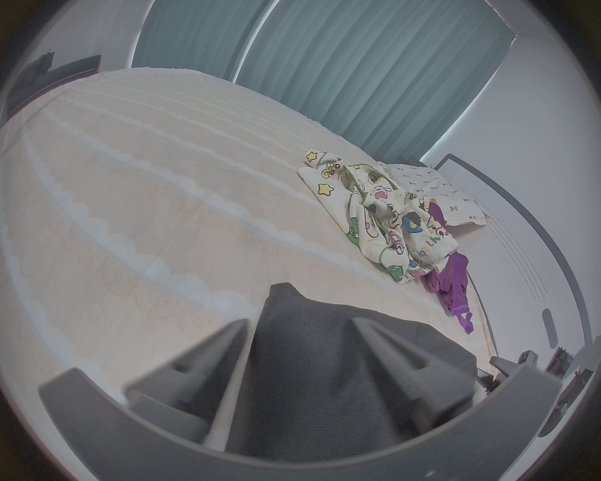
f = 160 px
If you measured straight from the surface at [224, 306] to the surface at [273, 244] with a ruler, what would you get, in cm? About 6.6 cm apart.
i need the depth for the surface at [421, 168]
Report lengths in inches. Roughly 37.3 in from the viewpoint.
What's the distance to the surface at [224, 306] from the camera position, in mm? Its depth is about 92 mm.
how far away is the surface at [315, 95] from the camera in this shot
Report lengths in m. 1.027 m or so.
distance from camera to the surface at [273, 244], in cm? It's about 14.1 cm away.
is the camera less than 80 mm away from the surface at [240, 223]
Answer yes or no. No.
